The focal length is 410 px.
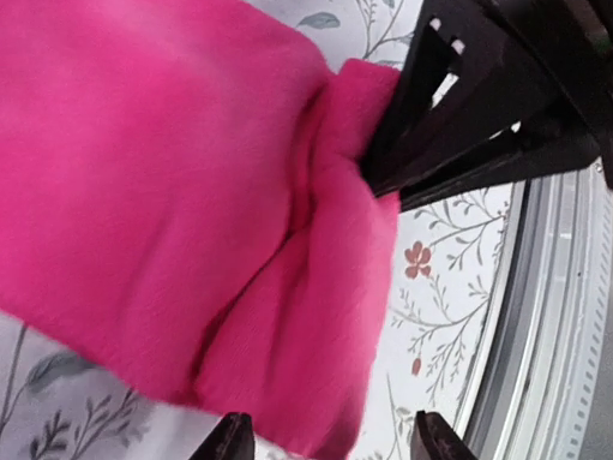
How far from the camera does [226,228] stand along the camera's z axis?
0.129 metres

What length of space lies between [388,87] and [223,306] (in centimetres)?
9.7

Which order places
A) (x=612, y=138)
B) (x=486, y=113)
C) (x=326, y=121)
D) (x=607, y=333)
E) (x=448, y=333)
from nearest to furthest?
(x=612, y=138) < (x=486, y=113) < (x=326, y=121) < (x=448, y=333) < (x=607, y=333)

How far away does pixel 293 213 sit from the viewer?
138 millimetres

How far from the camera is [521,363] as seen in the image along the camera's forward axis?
0.711ft

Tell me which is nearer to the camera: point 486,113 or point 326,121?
point 486,113

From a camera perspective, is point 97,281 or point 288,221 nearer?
point 97,281

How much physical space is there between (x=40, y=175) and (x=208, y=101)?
0.061 metres

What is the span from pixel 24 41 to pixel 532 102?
0.157 metres

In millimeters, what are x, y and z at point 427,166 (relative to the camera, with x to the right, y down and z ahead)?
(37, -19, 119)

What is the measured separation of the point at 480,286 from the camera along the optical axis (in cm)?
20.5

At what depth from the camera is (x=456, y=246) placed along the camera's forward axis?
0.200 meters

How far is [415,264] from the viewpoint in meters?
0.184

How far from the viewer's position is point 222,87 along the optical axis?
0.446 feet

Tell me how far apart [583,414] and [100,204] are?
347 millimetres

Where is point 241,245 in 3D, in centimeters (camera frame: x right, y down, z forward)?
(-2.1, 0.5, 13.0)

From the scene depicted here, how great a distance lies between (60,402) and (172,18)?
13.8 centimetres

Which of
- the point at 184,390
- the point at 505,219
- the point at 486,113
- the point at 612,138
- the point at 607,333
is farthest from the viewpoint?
the point at 607,333

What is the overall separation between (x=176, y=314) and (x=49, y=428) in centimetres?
5.9

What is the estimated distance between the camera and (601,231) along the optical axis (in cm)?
30.3

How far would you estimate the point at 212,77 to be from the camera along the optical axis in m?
0.135

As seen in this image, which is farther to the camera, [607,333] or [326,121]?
[607,333]

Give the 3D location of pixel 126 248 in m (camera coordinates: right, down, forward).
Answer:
(-0.055, 0.006, 0.117)
